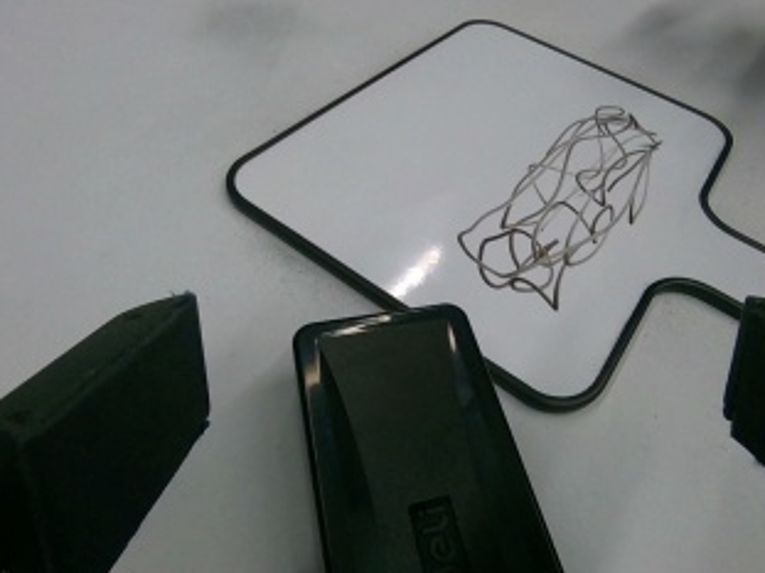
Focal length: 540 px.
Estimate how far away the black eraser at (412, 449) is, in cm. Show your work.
Physical span ≈ 4.9 cm
Edge pixels: (310, 464), (512, 436)
Apparent span = sqrt((512 - 310)^2 + (464 - 436)^2) = 204 px
Distance = focal length * physical span / apparent span = 540 * 4.9 / 204 = 13.0 cm
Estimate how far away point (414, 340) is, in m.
0.145
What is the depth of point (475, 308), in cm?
18.5
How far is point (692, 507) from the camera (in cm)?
15.4
